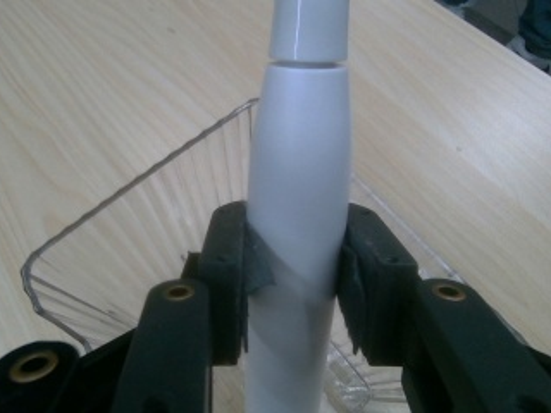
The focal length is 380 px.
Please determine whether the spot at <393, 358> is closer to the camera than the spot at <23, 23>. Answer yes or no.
Yes.
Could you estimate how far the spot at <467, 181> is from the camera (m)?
Approximately 0.247 m.
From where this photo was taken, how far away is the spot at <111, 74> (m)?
Approximately 0.269 m.
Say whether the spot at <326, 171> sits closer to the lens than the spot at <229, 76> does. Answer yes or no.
Yes.
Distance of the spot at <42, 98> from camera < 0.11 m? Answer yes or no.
No.
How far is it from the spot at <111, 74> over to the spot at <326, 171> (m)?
Approximately 0.246 m.
